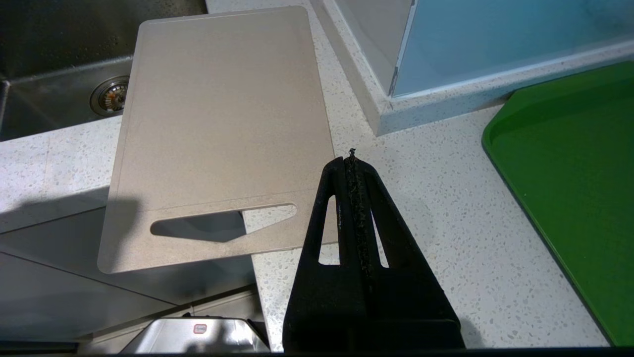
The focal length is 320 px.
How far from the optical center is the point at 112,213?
1.121 feet

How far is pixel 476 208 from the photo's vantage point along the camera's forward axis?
0.346 metres

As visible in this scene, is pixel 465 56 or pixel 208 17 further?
pixel 208 17

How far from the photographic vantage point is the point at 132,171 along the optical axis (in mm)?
365

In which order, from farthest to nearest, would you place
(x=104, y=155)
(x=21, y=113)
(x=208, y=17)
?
(x=21, y=113) → (x=208, y=17) → (x=104, y=155)

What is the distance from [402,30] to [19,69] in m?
0.875

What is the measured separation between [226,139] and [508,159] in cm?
33.9

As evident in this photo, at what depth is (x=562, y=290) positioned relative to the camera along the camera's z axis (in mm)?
304

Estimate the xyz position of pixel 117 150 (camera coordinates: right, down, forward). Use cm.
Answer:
(-23.7, -3.6, 37.9)

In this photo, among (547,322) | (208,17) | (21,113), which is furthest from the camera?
(21,113)

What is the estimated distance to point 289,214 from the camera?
339 mm

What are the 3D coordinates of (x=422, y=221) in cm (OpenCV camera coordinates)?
(11.3, 4.4, 33.8)

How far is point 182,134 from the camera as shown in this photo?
38.8cm

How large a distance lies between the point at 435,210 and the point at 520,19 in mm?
207

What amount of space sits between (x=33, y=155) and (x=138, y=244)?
0.621ft

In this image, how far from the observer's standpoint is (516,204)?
1.144ft

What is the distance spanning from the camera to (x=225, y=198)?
0.348 metres

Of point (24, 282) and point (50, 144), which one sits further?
point (24, 282)

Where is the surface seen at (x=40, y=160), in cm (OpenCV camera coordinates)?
(-32.8, -2.4, 37.6)

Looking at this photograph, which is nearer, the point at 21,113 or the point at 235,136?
the point at 235,136

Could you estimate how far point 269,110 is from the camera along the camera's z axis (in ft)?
1.317

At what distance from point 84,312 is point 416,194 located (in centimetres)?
82.7

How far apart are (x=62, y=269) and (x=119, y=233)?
0.957ft
